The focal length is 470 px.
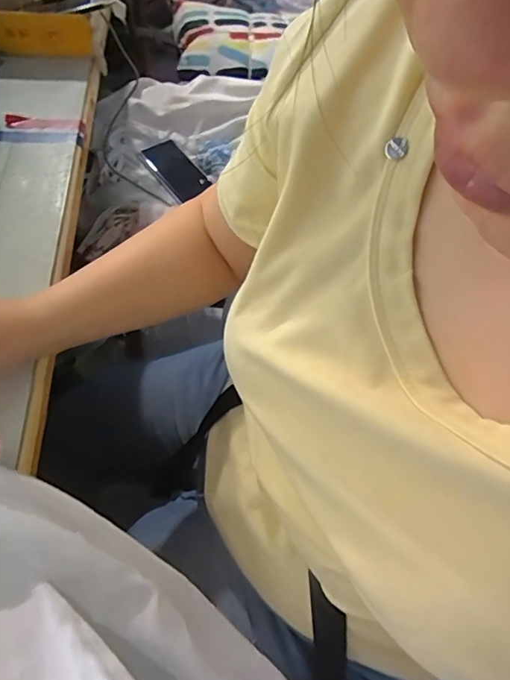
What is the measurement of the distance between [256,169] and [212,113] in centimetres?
67.9

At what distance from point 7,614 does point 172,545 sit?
0.218 m

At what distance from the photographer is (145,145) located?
0.856 metres

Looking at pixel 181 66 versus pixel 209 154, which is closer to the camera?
pixel 209 154

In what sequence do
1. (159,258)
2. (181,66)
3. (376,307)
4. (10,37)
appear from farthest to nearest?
(181,66) → (10,37) → (159,258) → (376,307)

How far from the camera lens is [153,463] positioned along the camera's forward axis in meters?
0.789

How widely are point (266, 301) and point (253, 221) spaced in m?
0.079

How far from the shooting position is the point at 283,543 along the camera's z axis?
0.377m

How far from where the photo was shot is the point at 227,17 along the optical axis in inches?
50.67

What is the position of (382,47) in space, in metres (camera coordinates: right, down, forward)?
(0.057, -0.132, 0.210)

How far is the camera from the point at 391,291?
9.19 inches

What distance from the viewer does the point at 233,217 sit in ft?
1.087

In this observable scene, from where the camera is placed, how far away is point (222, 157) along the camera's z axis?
2.849 feet

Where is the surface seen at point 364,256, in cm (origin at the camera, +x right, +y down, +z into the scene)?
(5.3, -4.2, 23.5)

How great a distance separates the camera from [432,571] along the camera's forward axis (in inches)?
8.56

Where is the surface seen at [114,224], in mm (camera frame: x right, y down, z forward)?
(-235, -195, 759)

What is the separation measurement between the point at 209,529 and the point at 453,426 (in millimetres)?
336

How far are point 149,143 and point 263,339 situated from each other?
2.387ft

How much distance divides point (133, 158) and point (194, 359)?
1.507 ft

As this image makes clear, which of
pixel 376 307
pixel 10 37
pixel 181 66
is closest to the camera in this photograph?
pixel 376 307

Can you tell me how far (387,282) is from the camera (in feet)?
0.765

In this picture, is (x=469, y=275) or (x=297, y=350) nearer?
(x=469, y=275)

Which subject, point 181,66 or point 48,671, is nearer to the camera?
point 48,671
